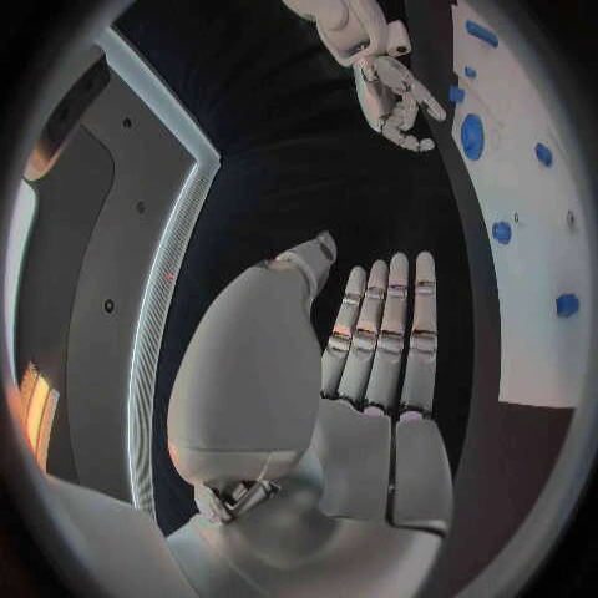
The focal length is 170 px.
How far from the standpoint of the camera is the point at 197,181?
47.35 inches

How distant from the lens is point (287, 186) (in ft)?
2.781

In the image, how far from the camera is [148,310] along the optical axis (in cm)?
97.9

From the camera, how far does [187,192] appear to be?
1.150 meters

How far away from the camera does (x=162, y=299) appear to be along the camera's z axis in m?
1.056

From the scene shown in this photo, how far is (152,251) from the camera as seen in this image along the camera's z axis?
1.014m
